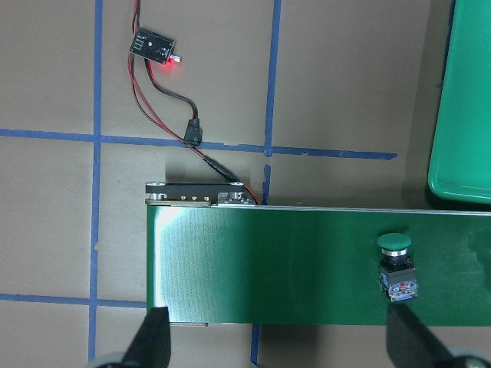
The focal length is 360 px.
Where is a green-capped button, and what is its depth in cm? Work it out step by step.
Pixel: (393, 241)
Edge pixels: (377, 241), (410, 241)
Span in pixels = 410 - 377 = 33 px
Real span ≈ 3.9 cm
Distance = focal length * real span / span in pixels = 360 * 3.9 / 33 = 42.5 cm
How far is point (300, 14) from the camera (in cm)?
48.5
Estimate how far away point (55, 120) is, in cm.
49.2
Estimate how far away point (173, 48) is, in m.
0.484
